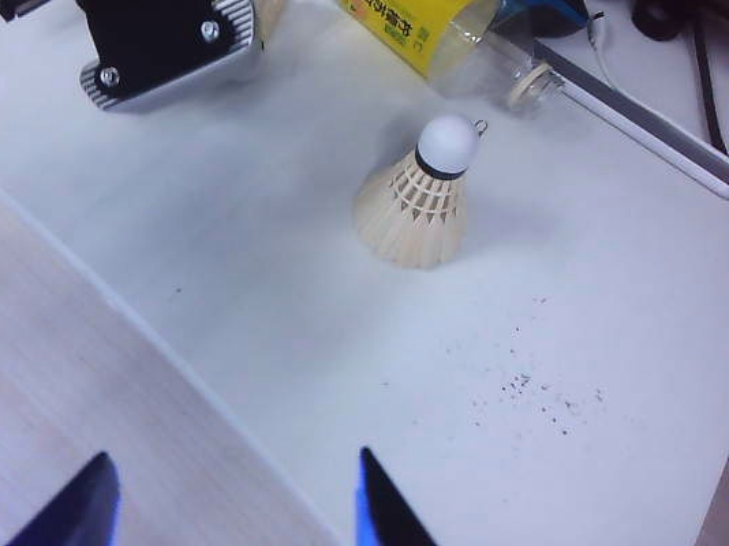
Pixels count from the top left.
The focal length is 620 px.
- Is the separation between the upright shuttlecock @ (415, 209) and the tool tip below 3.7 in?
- No.
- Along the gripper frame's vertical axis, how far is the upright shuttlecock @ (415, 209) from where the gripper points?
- 3.0 in down.
